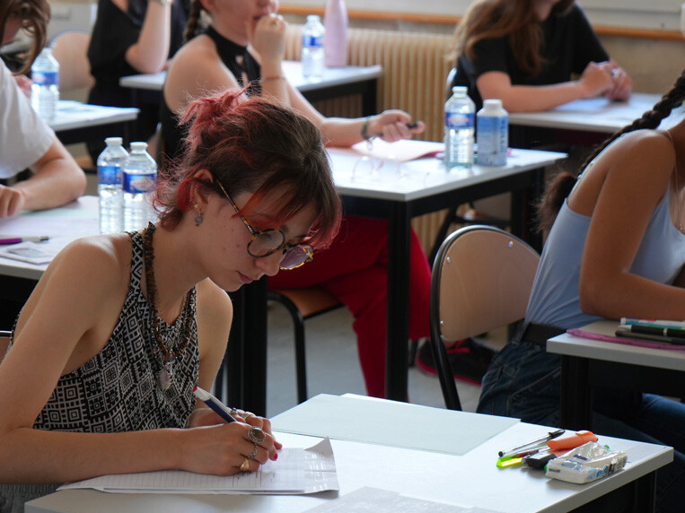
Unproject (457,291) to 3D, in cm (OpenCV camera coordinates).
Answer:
(21, 6, 250)

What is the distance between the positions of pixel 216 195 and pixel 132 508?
1.32 ft

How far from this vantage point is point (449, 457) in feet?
5.49

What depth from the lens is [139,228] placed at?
2.98 meters

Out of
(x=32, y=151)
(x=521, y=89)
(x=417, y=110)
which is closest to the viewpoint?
(x=32, y=151)

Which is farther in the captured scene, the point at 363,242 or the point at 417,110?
the point at 417,110

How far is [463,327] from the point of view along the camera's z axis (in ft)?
8.27

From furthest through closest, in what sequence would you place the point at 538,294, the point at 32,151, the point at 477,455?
the point at 32,151 > the point at 538,294 > the point at 477,455

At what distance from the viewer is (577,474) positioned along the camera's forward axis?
157 centimetres

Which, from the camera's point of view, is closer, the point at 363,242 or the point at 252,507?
the point at 252,507

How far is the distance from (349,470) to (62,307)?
398mm

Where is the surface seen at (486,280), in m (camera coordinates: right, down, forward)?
(0.28, 0.05, 2.58)

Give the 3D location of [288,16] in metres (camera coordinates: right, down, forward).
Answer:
(-0.24, -1.07, 5.93)

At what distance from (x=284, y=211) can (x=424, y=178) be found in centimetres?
183

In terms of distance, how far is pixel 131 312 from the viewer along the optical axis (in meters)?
1.67

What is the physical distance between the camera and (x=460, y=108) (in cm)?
367

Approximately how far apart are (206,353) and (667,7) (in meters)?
3.56

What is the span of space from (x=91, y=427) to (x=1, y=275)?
3.30 feet

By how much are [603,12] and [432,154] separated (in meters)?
1.63

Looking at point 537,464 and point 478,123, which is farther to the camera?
point 478,123

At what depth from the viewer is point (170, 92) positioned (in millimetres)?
3636

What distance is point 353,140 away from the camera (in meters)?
3.90

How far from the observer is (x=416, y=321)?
11.4 feet
